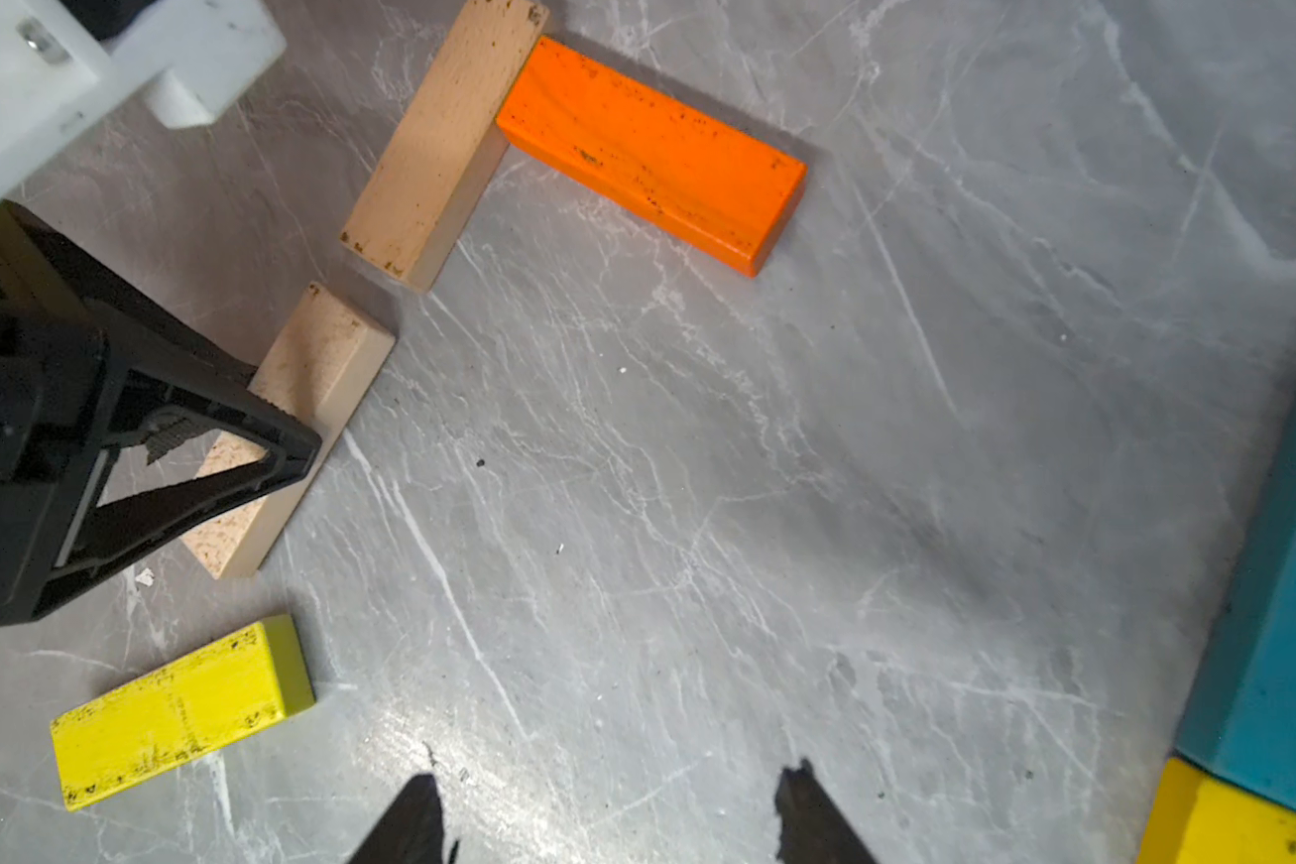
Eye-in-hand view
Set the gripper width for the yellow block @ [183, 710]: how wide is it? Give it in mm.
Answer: 30
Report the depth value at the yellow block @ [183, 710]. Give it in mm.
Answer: 214
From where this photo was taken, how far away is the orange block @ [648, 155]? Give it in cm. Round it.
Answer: 19
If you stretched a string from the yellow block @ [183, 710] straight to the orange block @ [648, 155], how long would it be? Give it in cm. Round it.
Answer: 22
